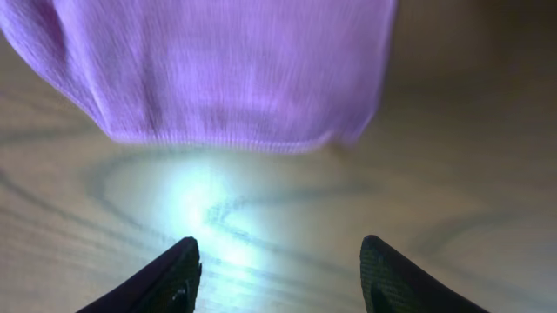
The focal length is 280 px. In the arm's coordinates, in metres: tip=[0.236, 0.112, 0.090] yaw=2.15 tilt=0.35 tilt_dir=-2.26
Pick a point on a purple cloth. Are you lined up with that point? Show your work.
Purple cloth: pixel (252, 73)
Where the gripper would land: (292, 192)
Offset right in the picture ~ -0.027 m
Offset up in the picture ~ 0.080 m
Picture right, in the arm's axes = (cos(yaw), sin(yaw)) = (cos(2.15), sin(2.15)) = (-0.547, 0.837)
Picture up, in the arm's axes = (-sin(yaw), cos(yaw)) = (-0.837, -0.547)
Move = offset right * picture right + offset up * picture up = -0.027 * (-0.547, 0.837) + 0.080 * (-0.837, -0.547) = (-0.052, -0.066) m
Goal = tip + move = (0.236, 0.112) + (-0.052, -0.066) = (0.184, 0.046) m
Distance to move = sqrt((-0.052)**2 + (-0.066)**2) = 0.084 m
Lined up (within 0.02 m)? 0.084 >= 0.02, so no
